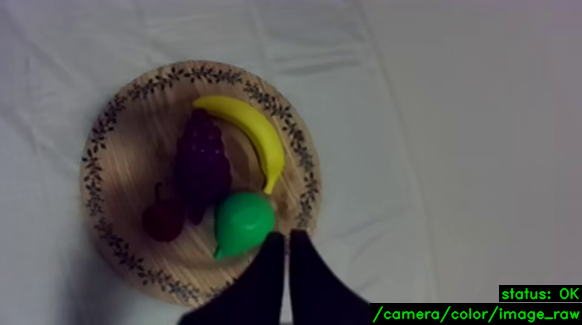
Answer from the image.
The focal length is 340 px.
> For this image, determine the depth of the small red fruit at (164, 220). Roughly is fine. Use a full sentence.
In camera coordinates, the small red fruit at (164, 220) has a depth of 13 inches.
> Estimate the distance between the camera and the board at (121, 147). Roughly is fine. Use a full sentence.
The distance between the lens and the board at (121, 147) is 14 inches.
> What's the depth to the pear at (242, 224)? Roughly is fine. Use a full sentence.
The pear at (242, 224) has a depth from the camera of 14 inches.
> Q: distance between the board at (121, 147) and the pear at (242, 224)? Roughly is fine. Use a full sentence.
As the crow flies, the board at (121, 147) to the pear at (242, 224) is 7 inches.
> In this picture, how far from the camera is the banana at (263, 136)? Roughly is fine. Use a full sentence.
Looking through the camera, the banana at (263, 136) is about 16 inches away.
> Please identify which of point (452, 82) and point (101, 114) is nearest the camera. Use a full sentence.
Looking at point (452, 82) and point (101, 114), the camera sits closer to point (101, 114).
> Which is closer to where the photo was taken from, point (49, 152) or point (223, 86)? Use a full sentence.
Checking point (49, 152) against point (223, 86), the one with less depth is point (49, 152).
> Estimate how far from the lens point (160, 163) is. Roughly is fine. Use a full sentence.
The depth at point (160, 163) is 15 inches.
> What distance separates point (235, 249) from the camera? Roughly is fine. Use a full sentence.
The camera sees point (235, 249) at a depth of 14 inches.
